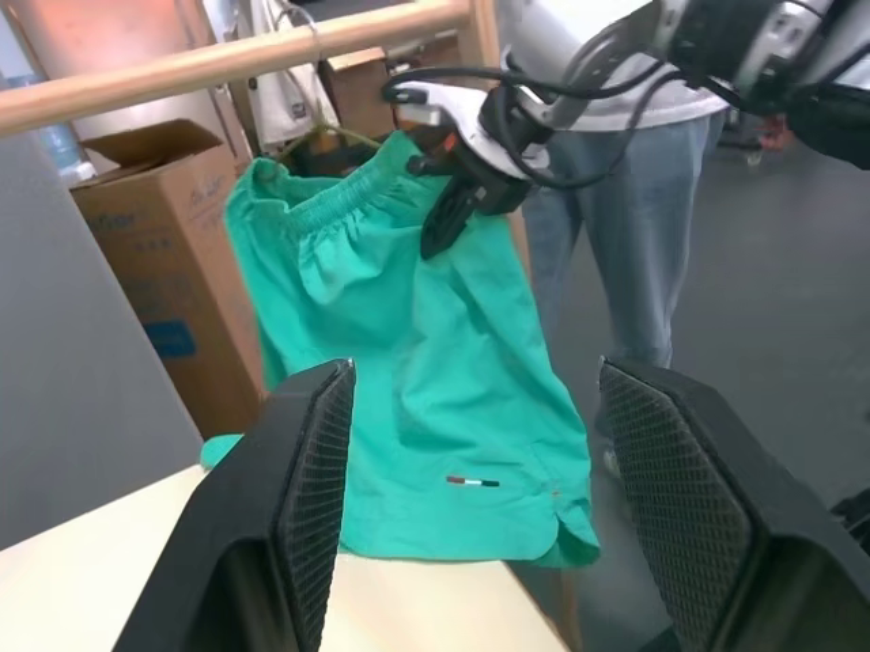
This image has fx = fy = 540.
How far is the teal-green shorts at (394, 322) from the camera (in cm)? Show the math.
Physical span ≈ 29.6 cm
Edges: (339, 178), (485, 560)
Apparent span = √((485 - 339)² + (560 - 178)²) = 409 px
Depth = focal length · physical span / apparent span = 540 · 29.6 / 409 = 39.1 cm
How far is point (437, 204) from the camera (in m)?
0.39
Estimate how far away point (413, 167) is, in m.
0.38
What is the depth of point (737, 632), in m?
0.07
